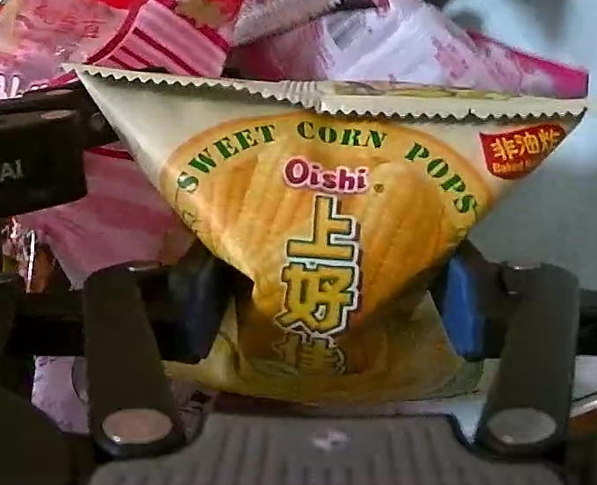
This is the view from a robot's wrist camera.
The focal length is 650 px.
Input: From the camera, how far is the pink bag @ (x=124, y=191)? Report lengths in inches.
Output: 6.9
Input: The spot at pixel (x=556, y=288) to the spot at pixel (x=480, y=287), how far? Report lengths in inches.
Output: 0.5
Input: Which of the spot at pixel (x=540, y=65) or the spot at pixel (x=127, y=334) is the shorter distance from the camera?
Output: spot at pixel (x=127, y=334)
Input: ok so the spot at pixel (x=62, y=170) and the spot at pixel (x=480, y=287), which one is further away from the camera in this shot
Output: spot at pixel (x=62, y=170)
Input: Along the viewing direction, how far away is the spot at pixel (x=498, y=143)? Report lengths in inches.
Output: 4.1
